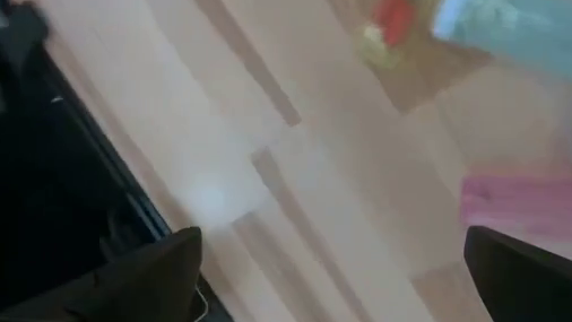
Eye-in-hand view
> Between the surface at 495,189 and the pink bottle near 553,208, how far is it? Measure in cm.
About 2.3 cm
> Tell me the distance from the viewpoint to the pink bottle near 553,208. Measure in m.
About 0.146 m
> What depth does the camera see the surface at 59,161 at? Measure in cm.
About 29.6 cm
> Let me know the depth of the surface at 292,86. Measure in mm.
About 188 mm
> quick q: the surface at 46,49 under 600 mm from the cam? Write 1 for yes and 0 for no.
1
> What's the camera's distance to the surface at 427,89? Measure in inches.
About 6.2 in
